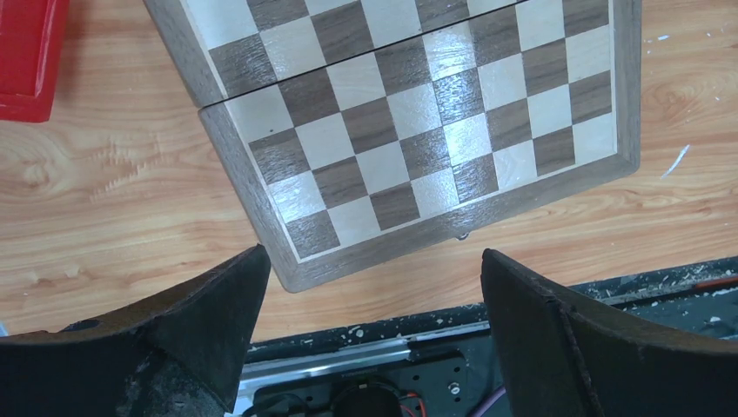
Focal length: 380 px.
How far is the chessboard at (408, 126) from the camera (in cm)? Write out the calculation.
Actual span: about 28.7 cm
Edge pixels: (236, 190), (639, 43)
Apparent span = sqrt((639 - 236)^2 + (190 - 43)^2) = 429 px
Depth = focal length * actual span / apparent span = 380 * 28.7 / 429 = 25.4 cm
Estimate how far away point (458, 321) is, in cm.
35.7
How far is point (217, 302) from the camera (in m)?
0.102
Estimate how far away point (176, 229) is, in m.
0.276
